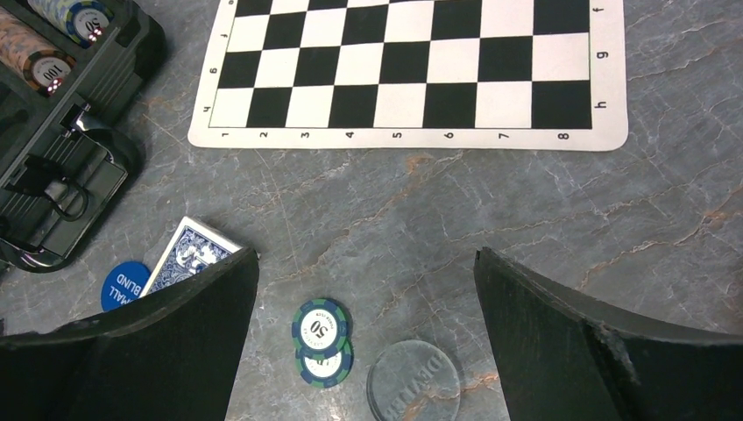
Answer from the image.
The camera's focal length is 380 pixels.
* **gripper tip distance to the blue-backed card deck seen at [200, 246]:** 0.178 meters
